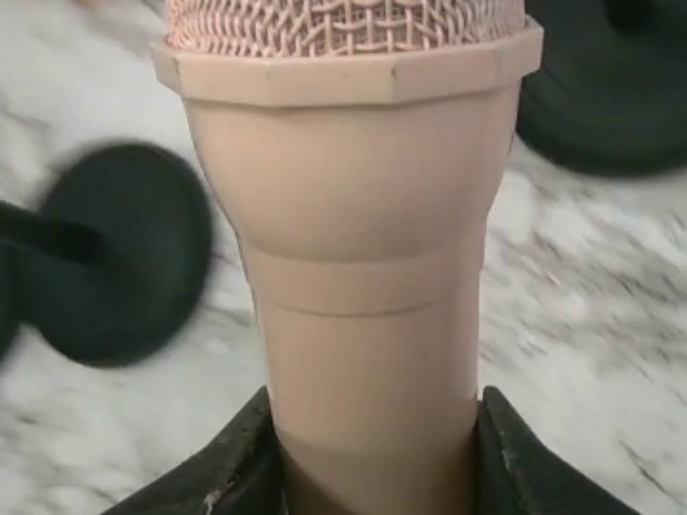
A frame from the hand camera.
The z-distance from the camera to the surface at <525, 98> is 28.7 cm.
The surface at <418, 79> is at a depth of 7.7 cm.
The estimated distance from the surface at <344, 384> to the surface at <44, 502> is 32.1 cm.
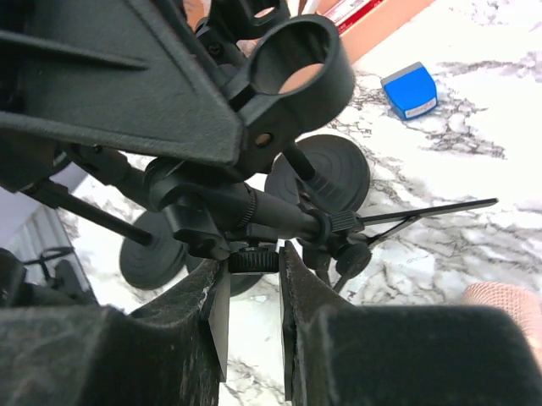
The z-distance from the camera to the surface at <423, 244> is 27.0 cm.
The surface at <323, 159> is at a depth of 33.2 cm.
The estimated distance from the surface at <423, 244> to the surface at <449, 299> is 4.7 cm.
